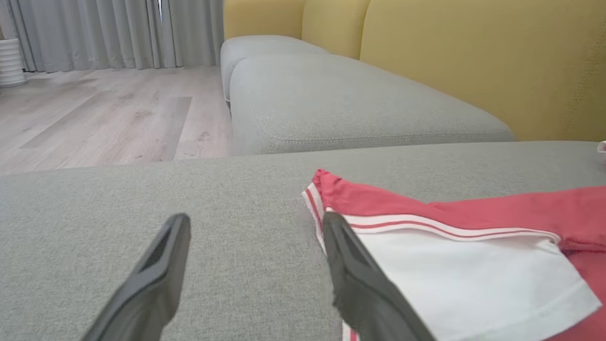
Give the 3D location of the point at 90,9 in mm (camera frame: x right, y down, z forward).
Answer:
(-2037, -1565, 3065)

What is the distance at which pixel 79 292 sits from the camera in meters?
0.20

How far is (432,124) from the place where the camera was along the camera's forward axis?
0.71m

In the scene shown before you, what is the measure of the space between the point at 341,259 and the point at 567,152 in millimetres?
554

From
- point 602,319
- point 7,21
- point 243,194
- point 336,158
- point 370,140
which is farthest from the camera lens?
point 7,21

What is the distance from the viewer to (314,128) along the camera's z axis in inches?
25.97

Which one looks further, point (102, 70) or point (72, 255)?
point (102, 70)

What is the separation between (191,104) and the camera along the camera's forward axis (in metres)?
2.10

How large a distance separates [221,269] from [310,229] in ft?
0.28

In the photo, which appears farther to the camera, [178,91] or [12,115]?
[178,91]

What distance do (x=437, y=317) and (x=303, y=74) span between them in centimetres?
92.4

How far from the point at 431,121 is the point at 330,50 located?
1.42 m

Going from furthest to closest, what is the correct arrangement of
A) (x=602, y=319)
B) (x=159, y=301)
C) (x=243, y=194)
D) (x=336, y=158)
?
(x=336, y=158), (x=243, y=194), (x=602, y=319), (x=159, y=301)

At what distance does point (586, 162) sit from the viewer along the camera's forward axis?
0.47m

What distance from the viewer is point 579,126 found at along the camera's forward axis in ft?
2.37

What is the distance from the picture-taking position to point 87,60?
3.22m

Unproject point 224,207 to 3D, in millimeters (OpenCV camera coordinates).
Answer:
(-73, 35, 308)

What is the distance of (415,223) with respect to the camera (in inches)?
10.05

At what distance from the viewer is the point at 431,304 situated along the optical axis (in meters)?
0.21

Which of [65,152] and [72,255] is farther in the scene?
[65,152]

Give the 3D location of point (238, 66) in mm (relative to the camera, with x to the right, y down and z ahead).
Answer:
(-271, -436, 1429)

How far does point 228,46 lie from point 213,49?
1.39m

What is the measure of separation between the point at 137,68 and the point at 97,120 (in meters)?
1.84
